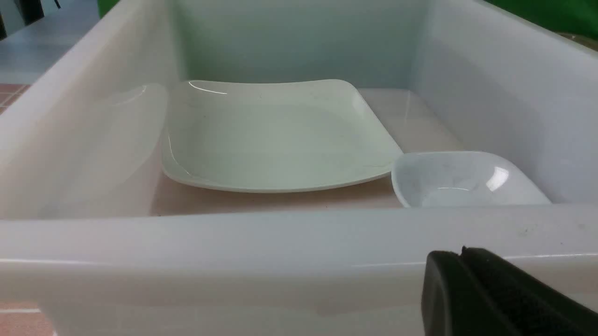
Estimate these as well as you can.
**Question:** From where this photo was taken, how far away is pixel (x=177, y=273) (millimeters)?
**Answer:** 136 millimeters, roughly.

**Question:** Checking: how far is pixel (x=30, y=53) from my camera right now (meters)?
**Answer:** Maybe 0.68 meters.

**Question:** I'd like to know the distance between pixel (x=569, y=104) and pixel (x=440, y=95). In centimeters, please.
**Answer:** I'd say 21 centimeters.

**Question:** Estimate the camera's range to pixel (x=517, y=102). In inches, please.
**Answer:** Its depth is about 16 inches.

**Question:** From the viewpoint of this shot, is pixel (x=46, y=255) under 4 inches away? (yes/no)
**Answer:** no

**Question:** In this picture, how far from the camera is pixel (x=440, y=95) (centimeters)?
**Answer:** Estimated at 54 centimeters.

